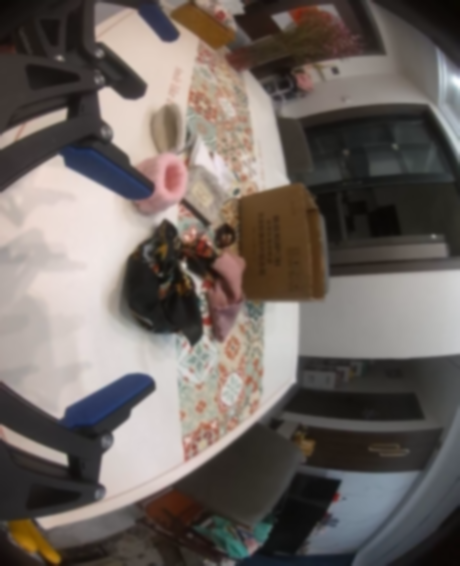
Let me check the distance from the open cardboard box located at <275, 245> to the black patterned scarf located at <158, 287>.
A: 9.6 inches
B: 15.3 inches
A

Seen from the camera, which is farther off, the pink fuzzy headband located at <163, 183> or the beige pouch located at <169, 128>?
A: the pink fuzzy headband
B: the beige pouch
B

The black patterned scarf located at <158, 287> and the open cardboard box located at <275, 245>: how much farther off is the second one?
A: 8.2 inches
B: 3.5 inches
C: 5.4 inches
C

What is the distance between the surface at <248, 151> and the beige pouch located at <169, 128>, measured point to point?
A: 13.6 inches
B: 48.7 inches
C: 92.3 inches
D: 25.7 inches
A

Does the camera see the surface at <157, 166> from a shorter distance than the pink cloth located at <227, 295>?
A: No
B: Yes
B

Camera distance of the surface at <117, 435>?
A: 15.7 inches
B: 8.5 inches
B

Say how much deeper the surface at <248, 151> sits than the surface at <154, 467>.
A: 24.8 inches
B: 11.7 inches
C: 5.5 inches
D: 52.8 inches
B

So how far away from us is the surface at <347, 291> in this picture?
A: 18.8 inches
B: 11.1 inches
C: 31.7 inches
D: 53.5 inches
D

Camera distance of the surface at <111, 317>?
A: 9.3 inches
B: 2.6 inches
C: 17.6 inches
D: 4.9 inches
A

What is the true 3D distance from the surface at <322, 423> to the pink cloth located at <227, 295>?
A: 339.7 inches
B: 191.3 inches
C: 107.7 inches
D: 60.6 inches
C

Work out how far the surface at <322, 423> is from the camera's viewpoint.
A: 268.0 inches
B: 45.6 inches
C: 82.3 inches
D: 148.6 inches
C

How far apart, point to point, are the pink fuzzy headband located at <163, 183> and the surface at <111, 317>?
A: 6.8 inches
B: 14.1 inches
A

